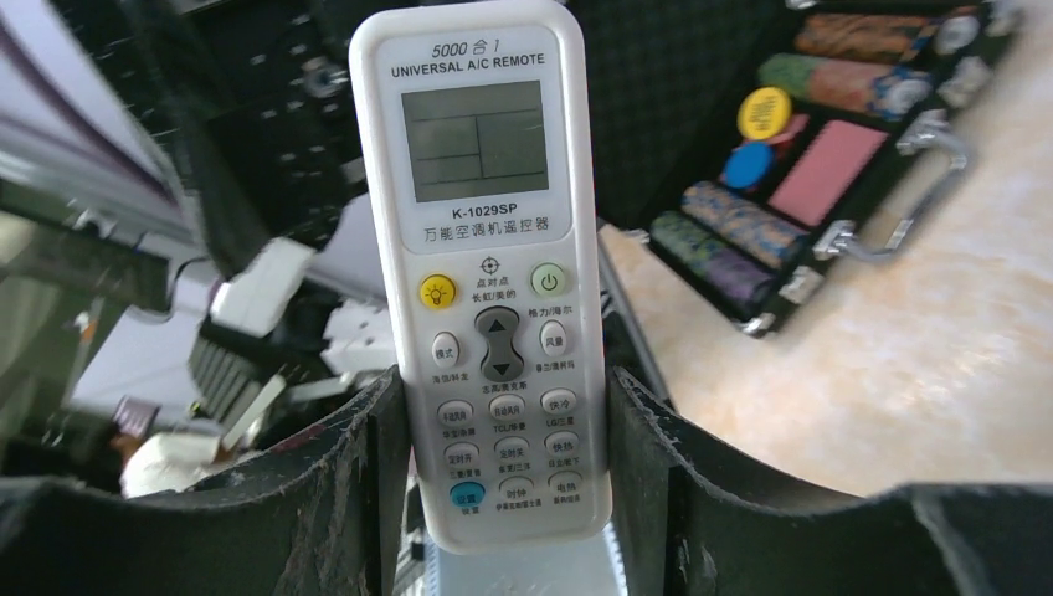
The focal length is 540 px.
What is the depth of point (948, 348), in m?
0.356
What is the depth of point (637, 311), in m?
0.641
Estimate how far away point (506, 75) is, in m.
0.109
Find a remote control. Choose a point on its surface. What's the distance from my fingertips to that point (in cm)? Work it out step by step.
Where the fingertips would meet: at (512, 376), depth ≈ 14.9 cm
Remote control: at (466, 68), depth ≈ 10.8 cm
Ahead = object depth - fingertip depth = 10.8 - 14.9 = -4.1 cm
Right of the fingertips ≈ -0.8 cm
Down from the fingertips ≈ -6.8 cm
Total distance = sqrt(ahead^2 + right^2 + down^2) = sqrt((-4.1)^2 + (-0.8)^2 + (-6.8)^2) = 8.0 cm
